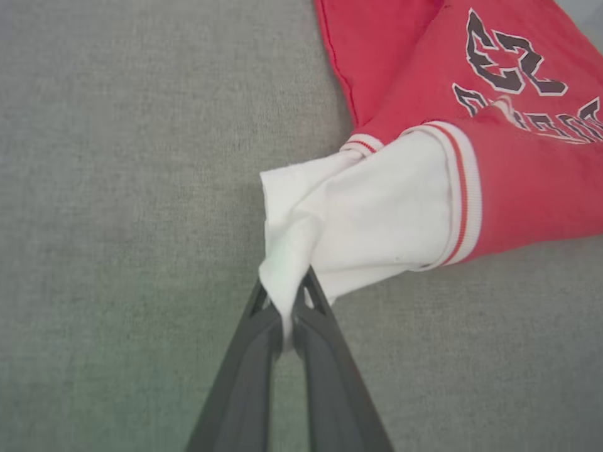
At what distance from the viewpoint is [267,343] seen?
6.8 cm

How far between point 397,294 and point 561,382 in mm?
106

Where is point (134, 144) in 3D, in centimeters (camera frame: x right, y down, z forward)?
(-8.7, -4.2, 15.5)

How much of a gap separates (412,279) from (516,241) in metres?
0.050

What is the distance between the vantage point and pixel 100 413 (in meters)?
0.117

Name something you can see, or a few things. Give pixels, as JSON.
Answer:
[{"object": "garment", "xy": [520, 188]}]

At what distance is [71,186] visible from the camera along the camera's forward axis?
0.142m

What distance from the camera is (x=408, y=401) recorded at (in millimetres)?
145

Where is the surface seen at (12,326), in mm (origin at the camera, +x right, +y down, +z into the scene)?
(-117, 41, 119)

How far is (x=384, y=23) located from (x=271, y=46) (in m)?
0.089

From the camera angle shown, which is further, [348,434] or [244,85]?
[244,85]

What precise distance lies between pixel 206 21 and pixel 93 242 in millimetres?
167

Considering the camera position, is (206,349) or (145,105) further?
(145,105)

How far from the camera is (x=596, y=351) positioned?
0.176 meters

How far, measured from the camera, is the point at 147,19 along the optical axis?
0.650ft

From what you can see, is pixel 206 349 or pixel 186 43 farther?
pixel 186 43

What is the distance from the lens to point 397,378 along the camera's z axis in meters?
0.147

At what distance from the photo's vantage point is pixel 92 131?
15.5 centimetres
